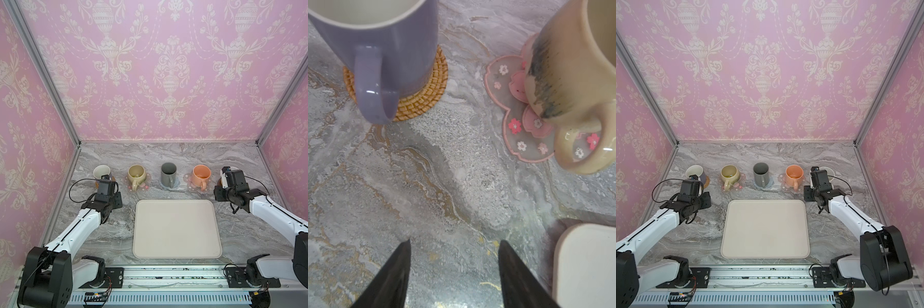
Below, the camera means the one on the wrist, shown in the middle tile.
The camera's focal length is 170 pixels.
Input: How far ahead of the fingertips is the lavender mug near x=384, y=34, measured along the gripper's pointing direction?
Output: Approximately 5.3 centimeters.
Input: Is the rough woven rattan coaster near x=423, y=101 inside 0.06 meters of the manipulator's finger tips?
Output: No
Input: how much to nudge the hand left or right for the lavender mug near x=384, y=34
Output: Looks like 3.8 centimeters to the left.
